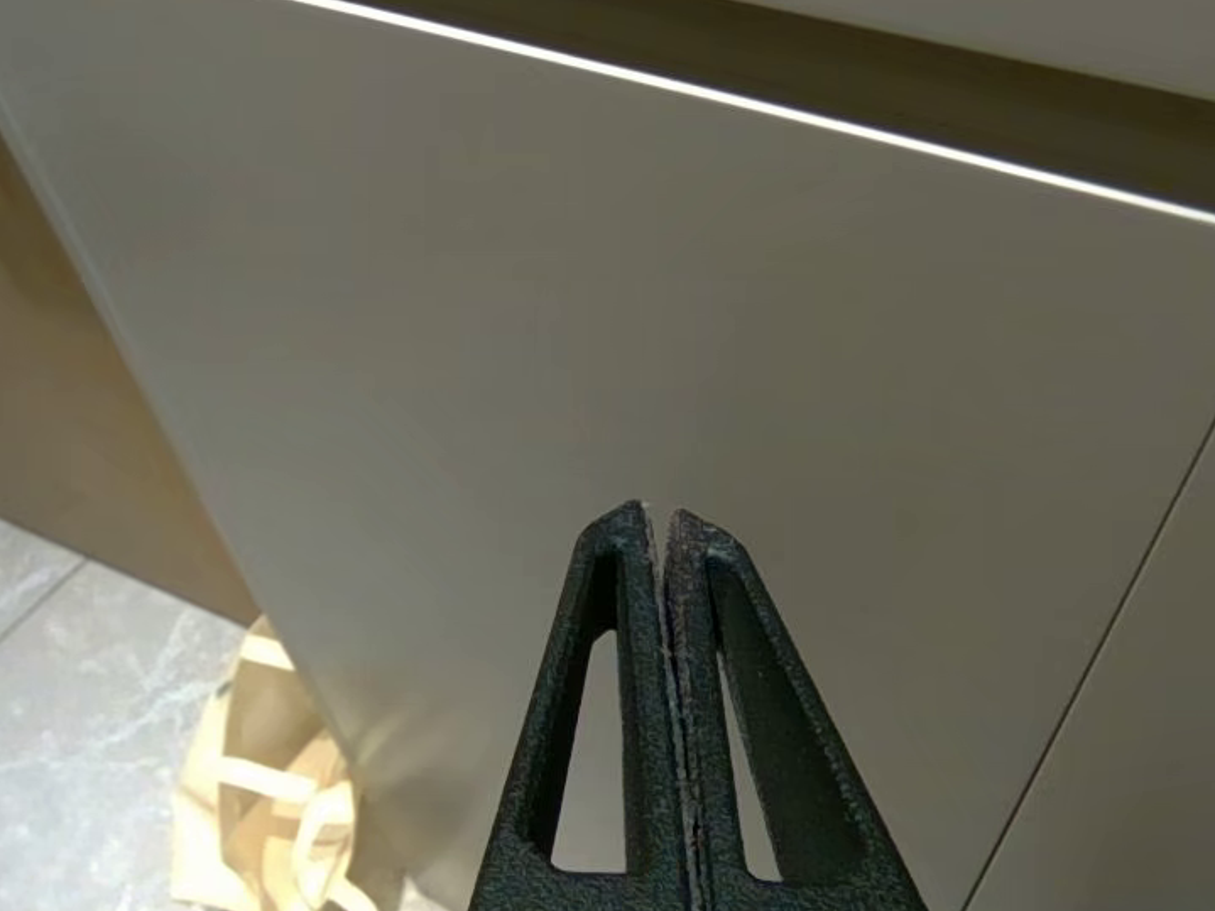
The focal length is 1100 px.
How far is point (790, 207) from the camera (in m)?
0.29
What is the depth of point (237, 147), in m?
0.41
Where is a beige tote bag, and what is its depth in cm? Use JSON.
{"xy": [274, 800], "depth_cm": 103.3}
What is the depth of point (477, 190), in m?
0.36
